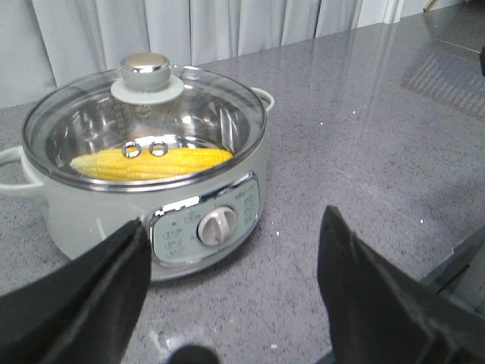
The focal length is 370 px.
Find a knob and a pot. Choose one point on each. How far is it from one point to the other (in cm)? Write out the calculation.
Knob: pixel (216, 227), depth ≈ 32.3 cm
Pot: pixel (198, 215), depth ≈ 31.0 cm
Offset across the image ≈ 1.9 cm
Depth offset = 32.3 - 31.0 = 1.3 cm
Distance = √(offset across the image² + depth offset²) = √(1.9² + 1.3²) = 2.3 cm
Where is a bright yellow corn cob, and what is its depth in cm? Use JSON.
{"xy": [108, 163], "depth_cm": 39.8}
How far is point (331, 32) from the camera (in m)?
1.061
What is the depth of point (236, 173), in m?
0.326
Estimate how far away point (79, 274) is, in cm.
8.0
